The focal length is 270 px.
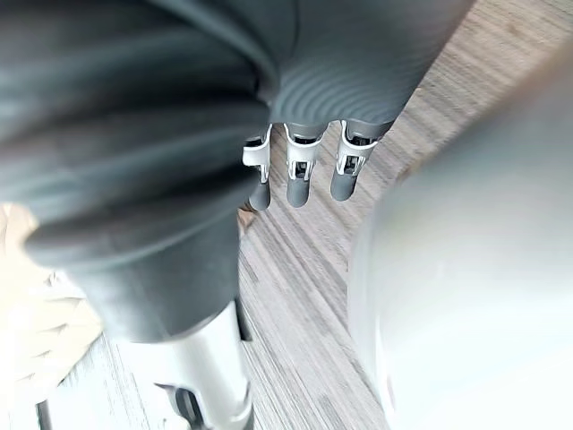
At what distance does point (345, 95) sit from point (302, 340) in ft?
2.420

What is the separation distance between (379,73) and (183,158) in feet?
0.179

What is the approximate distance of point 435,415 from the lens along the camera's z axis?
0.291 feet

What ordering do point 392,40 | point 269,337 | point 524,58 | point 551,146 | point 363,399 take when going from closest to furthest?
1. point 392,40
2. point 551,146
3. point 524,58
4. point 363,399
5. point 269,337

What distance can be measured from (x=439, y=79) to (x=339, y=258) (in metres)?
0.450

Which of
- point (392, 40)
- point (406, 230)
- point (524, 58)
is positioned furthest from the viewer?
point (524, 58)

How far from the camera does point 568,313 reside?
0.225 feet

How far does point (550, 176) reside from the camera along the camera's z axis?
0.079 meters

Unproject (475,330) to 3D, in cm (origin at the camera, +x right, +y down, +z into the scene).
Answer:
(6.2, 3.2, 8.4)

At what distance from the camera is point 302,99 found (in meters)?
0.070

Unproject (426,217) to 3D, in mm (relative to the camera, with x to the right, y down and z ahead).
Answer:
(58, -4, 106)

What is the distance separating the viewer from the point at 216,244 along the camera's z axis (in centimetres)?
6.0

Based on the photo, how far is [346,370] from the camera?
2.153ft

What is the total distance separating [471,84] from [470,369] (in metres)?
0.655

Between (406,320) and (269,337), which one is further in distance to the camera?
(269,337)

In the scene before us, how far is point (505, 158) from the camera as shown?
90mm

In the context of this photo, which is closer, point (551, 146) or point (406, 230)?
point (551, 146)

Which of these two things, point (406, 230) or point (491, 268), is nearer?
point (491, 268)

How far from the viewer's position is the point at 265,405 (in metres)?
0.780

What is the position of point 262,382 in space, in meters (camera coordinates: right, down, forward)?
(-0.046, 0.455, 0.788)

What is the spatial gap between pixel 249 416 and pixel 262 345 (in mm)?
771

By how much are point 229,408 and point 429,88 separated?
2.321 feet

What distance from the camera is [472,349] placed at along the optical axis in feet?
0.276
